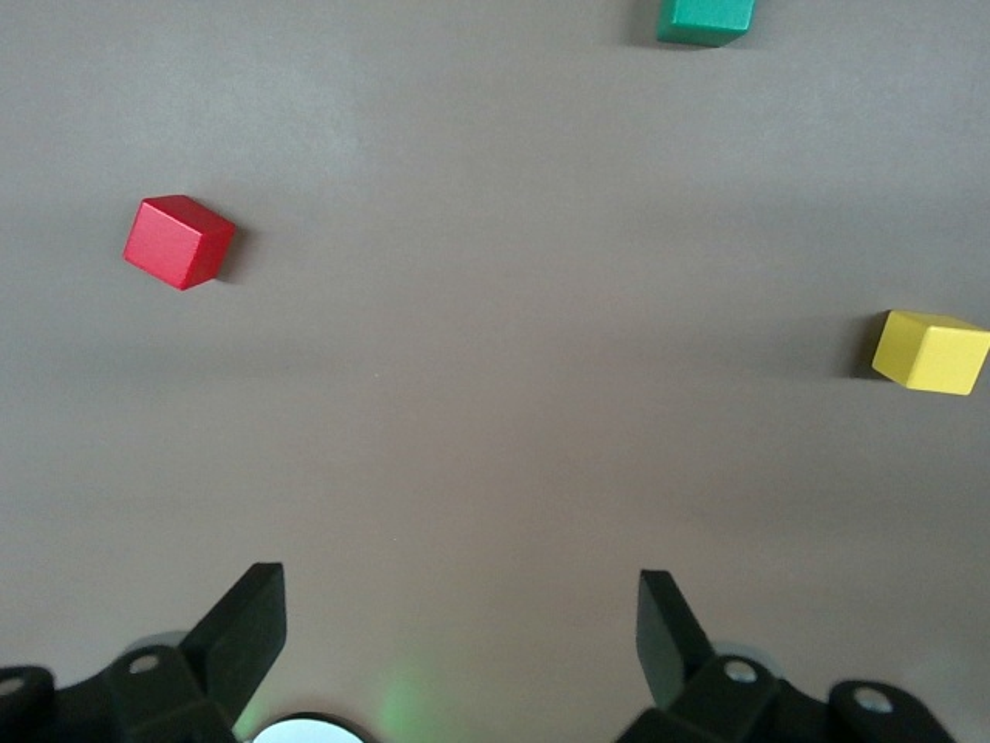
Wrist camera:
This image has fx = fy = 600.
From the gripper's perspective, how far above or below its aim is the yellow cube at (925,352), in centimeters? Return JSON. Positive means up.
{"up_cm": 5.7}
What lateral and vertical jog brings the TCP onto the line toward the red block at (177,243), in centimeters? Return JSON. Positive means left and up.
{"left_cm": 22.2, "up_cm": 13.5}
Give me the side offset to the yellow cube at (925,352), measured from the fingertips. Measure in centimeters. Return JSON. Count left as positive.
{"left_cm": -32.2}
